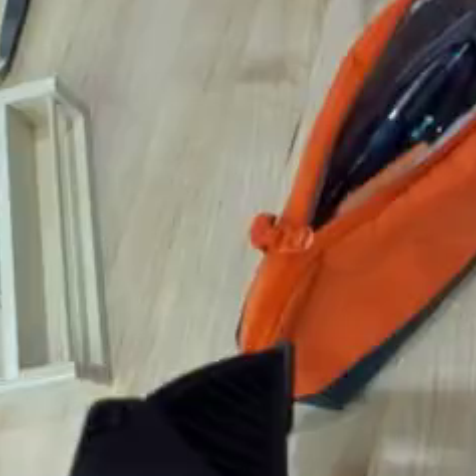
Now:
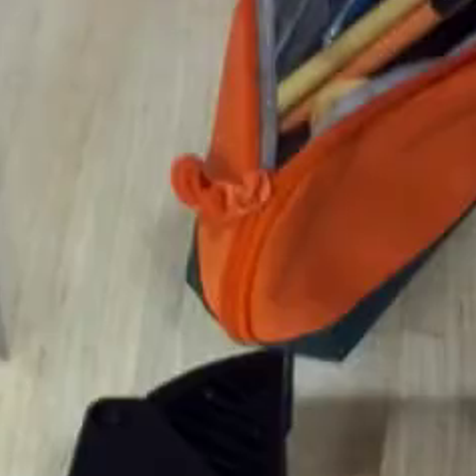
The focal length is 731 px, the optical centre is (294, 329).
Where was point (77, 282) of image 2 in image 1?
[162, 332]
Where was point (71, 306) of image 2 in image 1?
[156, 349]
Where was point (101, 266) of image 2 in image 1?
[179, 321]
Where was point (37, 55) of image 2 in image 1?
[147, 159]
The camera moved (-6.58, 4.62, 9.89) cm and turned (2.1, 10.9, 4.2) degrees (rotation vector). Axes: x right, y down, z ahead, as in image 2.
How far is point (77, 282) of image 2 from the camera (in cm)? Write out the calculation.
Match in image 1: (162, 332)
Lens distortion: small
Without the rotation = (162, 332) rotated by (-2.1, -10.9, -4.2) degrees = (13, 375)
Parallax in y = 375 - 282 = 93 px
Pixels from centre = 375 - 329 = 46 px
Depth = (focal length × move down - pixels from centre × move ahead) / parallax = (731 × 4.62 - 46 × 9.89) / 93 = (3377.22 - 454.94) / 93 = 2922.28 / 93 = 31.4 cm
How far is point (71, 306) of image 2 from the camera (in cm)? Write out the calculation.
Match in image 1: (156, 349)
Lens distortion: small
Without the rotation = (156, 349) rotated by (-2.1, -10.9, -4.2) degrees = (7, 394)
Parallax in y = 394 - 306 = 88 px
Pixels from centre = 394 - 329 = 65 px
Depth = (focal length × move down - pixels from centre × move ahead) / parallax = (731 × 4.62 - 65 × 9.89) / 88 = (3377.22 - 642.85) / 88 = 2734.37 / 88 = 31.1 cm
